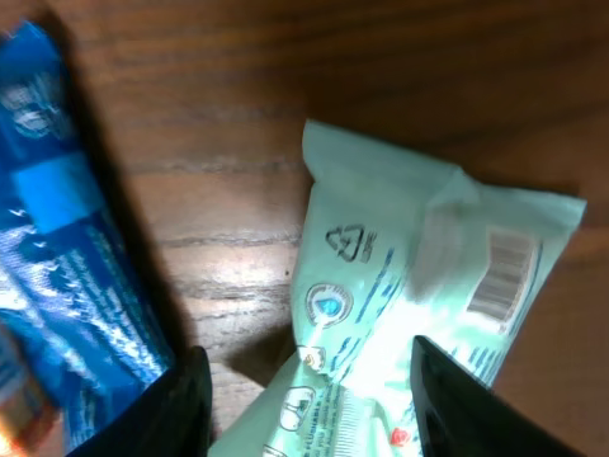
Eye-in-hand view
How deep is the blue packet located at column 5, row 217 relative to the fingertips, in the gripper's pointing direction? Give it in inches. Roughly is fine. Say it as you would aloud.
One inch
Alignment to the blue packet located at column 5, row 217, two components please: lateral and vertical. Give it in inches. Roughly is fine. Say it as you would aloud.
Left by three inches; up by one inch
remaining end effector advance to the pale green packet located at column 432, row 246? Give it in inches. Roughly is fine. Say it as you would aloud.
One inch
